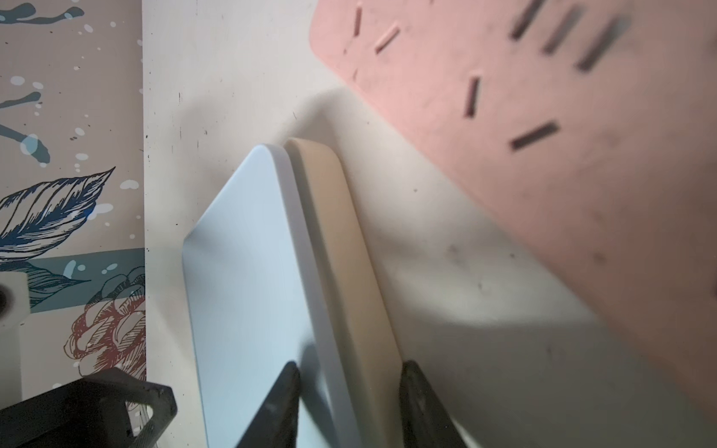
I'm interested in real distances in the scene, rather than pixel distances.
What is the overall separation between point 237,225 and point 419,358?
0.267 feet

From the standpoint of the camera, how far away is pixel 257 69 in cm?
15.7

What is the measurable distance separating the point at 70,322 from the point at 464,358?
68.1 cm

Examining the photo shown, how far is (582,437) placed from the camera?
6.9 cm

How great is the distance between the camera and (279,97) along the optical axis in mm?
141

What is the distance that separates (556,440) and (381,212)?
0.236 feet

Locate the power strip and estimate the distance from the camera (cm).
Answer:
(558,113), 5.8 cm

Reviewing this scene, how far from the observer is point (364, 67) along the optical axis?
0.095 m

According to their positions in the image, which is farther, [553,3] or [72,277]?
[72,277]

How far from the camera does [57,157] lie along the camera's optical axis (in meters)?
0.451

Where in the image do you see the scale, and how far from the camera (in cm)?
(247,270), 11.0 cm

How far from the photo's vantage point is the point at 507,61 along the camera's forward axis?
6.2 centimetres

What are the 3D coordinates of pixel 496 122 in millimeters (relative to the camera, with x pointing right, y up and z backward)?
(32, 22, -67)

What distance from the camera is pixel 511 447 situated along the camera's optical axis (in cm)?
8.0

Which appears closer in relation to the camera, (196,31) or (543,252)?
(543,252)

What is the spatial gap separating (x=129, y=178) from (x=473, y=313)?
64.4 cm

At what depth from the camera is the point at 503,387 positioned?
0.080 metres

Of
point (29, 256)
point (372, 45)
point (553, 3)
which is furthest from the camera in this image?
point (29, 256)

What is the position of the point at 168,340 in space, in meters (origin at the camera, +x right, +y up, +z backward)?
(-0.232, -0.131, -0.347)
